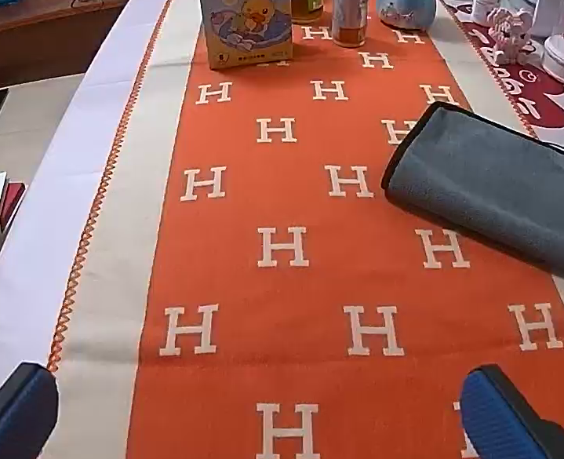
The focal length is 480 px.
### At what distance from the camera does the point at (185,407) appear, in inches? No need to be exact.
14

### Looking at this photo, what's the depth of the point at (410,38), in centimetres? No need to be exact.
73

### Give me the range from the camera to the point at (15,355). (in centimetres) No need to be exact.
37

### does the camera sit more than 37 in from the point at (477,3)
no

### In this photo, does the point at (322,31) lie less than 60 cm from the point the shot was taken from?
no

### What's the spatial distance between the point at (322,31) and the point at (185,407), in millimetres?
618

